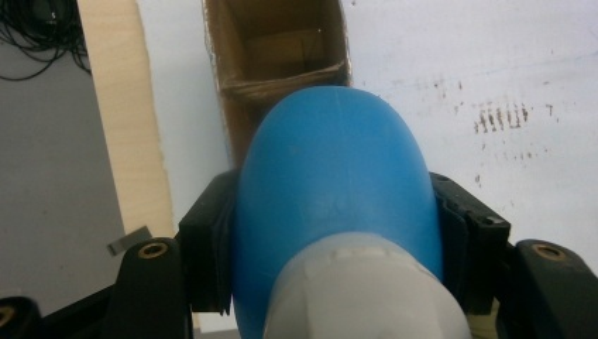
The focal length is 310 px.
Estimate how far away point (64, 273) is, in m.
1.164
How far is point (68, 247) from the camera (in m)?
1.154
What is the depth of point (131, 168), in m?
0.436
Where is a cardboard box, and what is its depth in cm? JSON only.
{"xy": [275, 38], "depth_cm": 39.4}
